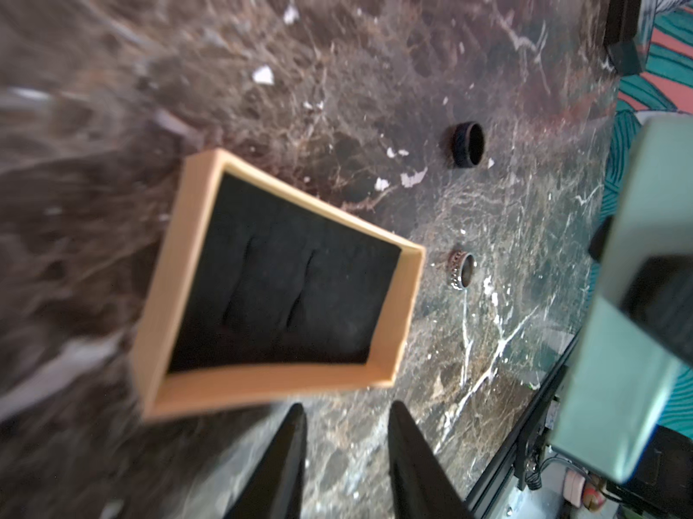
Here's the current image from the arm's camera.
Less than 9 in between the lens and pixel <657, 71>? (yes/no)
no
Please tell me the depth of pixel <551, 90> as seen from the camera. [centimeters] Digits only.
25.1
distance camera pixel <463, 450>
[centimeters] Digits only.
23.2
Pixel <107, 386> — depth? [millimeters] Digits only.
70
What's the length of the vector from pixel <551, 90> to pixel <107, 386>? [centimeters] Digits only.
34.0
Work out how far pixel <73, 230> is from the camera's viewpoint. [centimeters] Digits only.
6.1
